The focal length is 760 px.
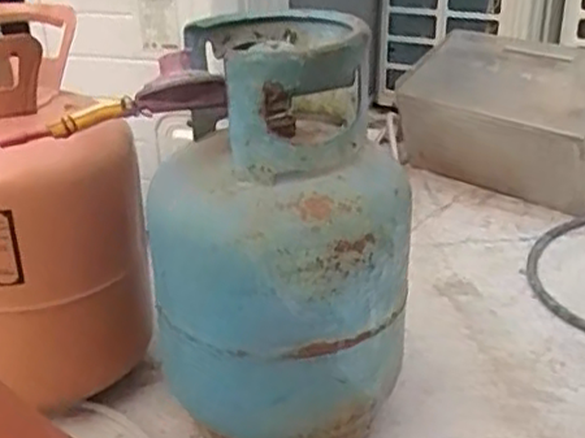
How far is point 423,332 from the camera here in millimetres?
982

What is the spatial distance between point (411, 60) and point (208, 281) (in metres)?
1.239

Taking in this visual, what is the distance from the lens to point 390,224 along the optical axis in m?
0.650

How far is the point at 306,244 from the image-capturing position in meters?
0.619

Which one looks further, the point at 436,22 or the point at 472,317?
the point at 436,22

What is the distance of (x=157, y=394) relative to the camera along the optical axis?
0.901 m

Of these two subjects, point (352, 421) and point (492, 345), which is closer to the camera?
point (352, 421)

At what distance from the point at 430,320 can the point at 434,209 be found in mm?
332

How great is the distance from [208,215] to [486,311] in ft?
1.799

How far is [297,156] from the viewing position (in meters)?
0.625

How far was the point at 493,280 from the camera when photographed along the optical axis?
1.101 meters

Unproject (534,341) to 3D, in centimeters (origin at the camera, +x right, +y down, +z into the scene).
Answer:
(30.2, 15.2, 95.1)

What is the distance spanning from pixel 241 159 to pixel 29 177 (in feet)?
0.930

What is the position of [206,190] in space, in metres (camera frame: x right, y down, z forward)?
(-0.073, -0.024, 0.636)

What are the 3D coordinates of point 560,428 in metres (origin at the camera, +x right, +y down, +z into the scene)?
(0.285, 0.222, 0.809)

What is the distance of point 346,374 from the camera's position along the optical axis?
0.680m

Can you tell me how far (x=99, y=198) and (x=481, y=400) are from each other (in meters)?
0.482

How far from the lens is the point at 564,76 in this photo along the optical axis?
4.247 ft

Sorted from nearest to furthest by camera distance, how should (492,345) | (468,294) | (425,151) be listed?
(492,345) → (468,294) → (425,151)

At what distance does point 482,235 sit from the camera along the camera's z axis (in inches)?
47.86

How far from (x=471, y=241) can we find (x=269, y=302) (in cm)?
66.7

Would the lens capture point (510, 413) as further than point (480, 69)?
No

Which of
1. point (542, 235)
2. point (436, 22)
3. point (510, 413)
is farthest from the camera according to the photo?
point (436, 22)
